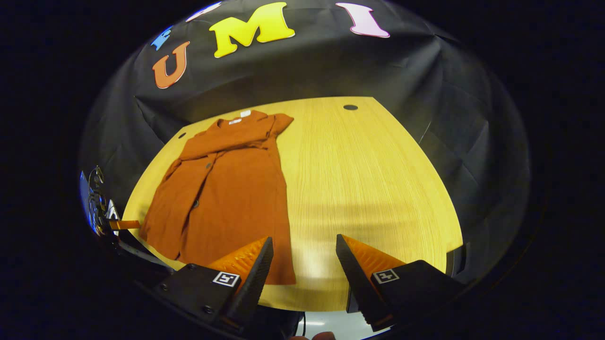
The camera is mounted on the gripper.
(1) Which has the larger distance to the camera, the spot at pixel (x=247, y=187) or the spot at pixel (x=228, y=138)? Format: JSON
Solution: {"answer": "spot at pixel (x=228, y=138)"}
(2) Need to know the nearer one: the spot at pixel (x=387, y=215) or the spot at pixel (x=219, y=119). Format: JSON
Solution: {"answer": "spot at pixel (x=387, y=215)"}
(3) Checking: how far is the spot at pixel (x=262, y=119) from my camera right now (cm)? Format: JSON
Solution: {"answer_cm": 48.6}
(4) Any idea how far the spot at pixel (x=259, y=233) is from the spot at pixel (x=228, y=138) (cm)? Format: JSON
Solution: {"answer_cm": 35.4}
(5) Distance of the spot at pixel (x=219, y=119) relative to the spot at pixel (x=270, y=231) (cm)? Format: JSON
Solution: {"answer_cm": 57.6}
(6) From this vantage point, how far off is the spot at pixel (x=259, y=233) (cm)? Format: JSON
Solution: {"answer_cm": 22.0}
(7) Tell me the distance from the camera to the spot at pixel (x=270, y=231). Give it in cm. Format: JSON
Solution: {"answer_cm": 22.2}
